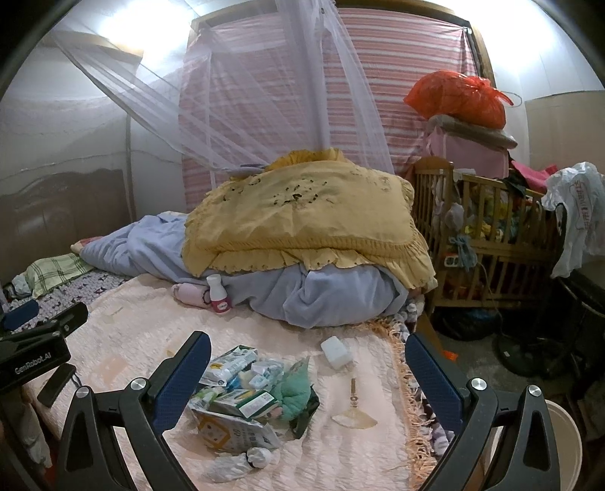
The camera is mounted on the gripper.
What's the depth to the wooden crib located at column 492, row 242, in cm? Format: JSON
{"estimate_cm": 80.3}
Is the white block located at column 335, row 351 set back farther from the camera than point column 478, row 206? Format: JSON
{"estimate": false}
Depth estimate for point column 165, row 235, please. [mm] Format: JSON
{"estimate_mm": 840}
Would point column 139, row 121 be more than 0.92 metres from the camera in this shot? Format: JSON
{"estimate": false}
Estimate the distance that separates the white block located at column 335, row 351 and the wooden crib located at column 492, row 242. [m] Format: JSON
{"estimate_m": 0.930}
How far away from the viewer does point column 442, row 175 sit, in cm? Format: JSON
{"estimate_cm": 82.7}
